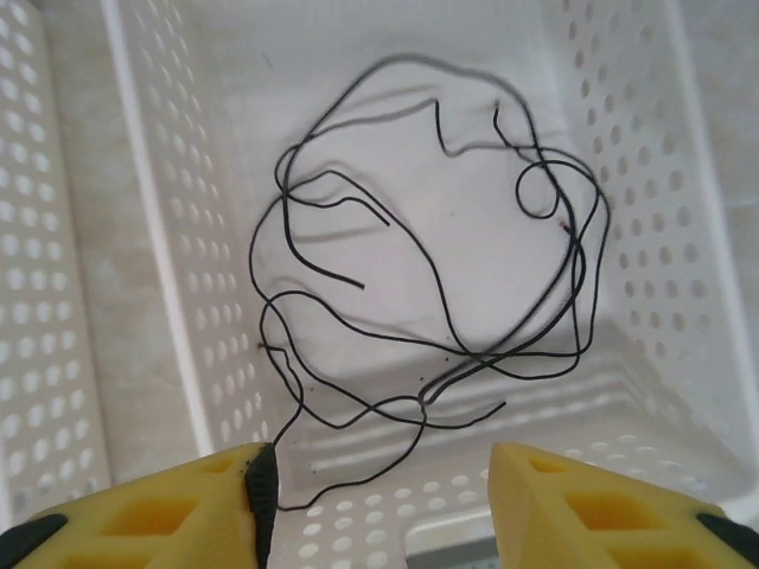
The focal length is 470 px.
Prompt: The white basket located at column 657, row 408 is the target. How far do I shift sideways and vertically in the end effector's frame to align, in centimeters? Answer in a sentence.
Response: Move 13.9cm right and 8.2cm down.

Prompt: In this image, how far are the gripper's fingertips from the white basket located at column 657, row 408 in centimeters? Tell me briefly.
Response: About 19.7cm from the white basket located at column 657, row 408.

